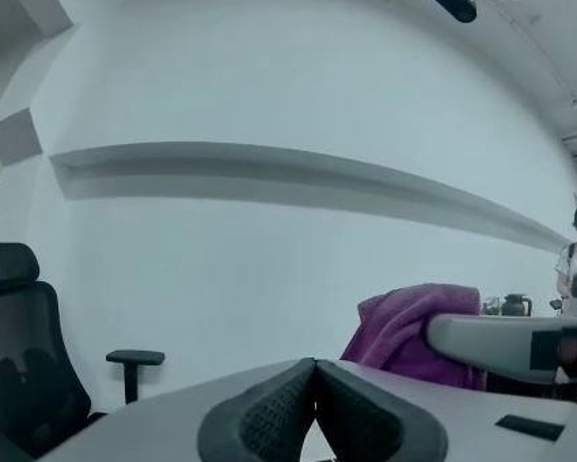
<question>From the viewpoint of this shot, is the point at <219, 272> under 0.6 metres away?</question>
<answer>no</answer>
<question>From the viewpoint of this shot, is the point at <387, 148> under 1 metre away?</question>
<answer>yes</answer>
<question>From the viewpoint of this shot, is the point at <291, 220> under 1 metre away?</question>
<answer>yes</answer>
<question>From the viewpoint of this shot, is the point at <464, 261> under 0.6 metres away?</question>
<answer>no</answer>
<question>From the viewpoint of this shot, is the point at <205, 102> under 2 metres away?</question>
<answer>yes</answer>
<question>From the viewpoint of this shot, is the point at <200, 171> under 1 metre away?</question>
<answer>yes</answer>
